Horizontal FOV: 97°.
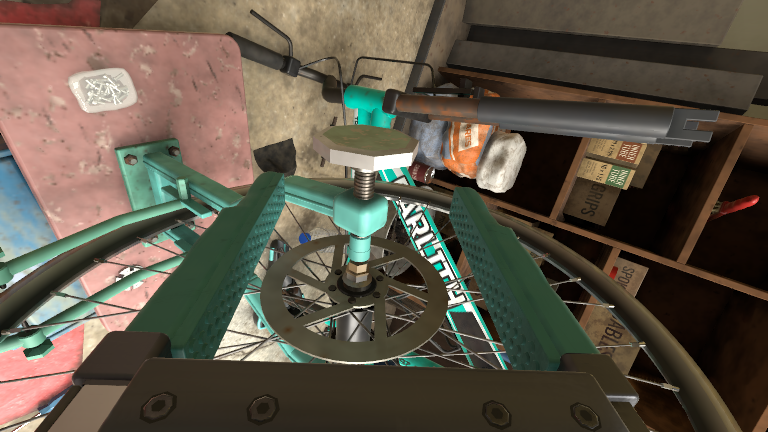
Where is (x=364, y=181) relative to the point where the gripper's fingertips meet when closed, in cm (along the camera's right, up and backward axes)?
(-0.7, 1.5, -7.8)

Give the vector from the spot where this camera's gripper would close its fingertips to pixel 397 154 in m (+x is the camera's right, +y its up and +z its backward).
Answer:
(0.015, 0.028, -0.047)

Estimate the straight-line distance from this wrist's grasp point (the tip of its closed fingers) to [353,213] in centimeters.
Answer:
8.3

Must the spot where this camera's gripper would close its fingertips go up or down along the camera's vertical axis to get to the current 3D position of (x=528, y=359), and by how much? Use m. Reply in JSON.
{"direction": "down", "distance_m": 0.047}

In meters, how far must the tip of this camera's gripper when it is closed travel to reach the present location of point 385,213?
0.097

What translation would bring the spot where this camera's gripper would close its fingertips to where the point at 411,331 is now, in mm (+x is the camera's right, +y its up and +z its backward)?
(28, -97, -92)

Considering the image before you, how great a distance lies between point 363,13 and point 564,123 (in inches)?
24.74

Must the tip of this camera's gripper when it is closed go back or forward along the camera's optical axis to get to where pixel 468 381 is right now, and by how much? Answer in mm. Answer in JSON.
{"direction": "back", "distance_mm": 107}

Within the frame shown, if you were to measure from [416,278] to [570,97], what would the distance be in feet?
2.703

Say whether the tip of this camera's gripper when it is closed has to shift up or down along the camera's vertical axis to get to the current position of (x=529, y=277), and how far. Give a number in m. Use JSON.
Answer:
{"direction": "down", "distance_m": 0.029}

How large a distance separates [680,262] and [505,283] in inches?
39.41

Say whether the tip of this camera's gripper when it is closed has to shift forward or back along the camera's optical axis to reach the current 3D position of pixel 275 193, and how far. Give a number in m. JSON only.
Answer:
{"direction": "back", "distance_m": 0.022}

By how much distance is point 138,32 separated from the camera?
41.7 centimetres

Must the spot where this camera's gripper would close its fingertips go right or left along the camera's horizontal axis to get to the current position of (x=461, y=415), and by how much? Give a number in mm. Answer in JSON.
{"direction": "right", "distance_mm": 19}

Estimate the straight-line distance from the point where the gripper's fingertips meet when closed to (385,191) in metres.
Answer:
0.396

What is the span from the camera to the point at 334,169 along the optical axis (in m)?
0.971

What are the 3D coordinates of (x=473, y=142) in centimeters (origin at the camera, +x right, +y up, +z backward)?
(26.2, 21.5, -100.5)

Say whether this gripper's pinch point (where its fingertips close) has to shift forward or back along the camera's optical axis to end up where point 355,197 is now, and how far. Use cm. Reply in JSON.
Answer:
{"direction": "forward", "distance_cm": 8.6}

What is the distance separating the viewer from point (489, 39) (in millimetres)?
1212

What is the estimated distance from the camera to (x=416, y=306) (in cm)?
131.8
